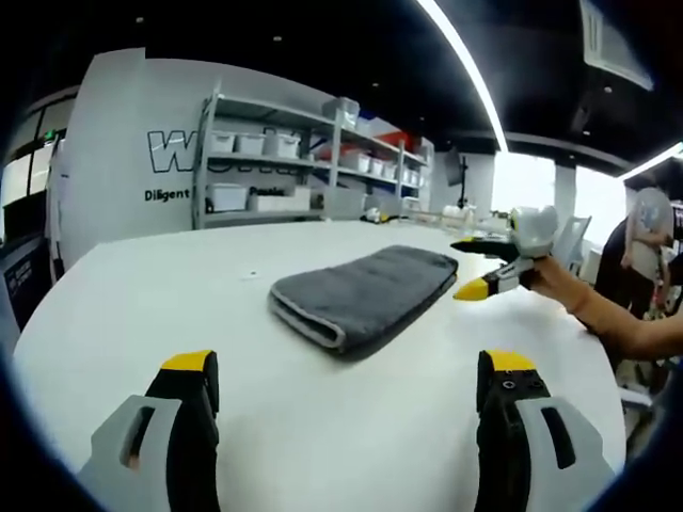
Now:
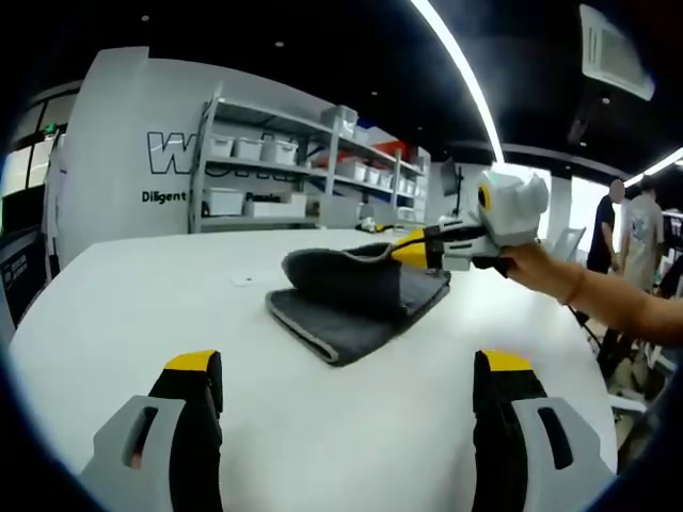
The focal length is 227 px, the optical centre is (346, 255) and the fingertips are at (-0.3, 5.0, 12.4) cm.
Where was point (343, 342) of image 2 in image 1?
[348, 334]
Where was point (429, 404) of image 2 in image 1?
[435, 398]
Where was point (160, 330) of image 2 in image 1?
[163, 327]
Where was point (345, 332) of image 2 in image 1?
[350, 324]
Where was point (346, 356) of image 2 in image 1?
[351, 348]
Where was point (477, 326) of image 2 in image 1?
[484, 318]
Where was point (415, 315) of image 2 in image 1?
[422, 305]
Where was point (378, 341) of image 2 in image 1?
[384, 333]
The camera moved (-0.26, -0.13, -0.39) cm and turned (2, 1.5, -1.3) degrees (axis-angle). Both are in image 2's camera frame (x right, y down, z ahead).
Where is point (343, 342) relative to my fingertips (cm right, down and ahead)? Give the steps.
Same point in image 1: (348, 334)
Lens distortion: small
With the camera's turn undone = (348, 334) rotated by (-2, -1.5, 1.3) degrees = (340, 343)
Shift in x = 340 - 343 = -3 px, too small to triangulate
Estimated depth: about 22.4 cm
Right of the camera: about -0.3 cm
Down from the camera: about 9.0 cm
From the fingertips = (right, down, depth) - fingertips = (-0.3, 9.0, 22.4) - (-0.3, 5.0, 12.4) = (0.0, 4.0, 10.0) cm
Between the fingers? no
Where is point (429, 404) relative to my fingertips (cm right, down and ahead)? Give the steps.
Same point in image 1: (435, 398)
Lens distortion: too large to triangulate
Estimated depth: about 15.1 cm
Right of the camera: about 7.0 cm
Down from the camera: about 12.5 cm
From the fingertips = (right, down, depth) - fingertips = (7.0, 12.5, 15.1) - (-0.3, 5.0, 12.4) = (7.3, 7.5, 2.7) cm
Between the fingers? no
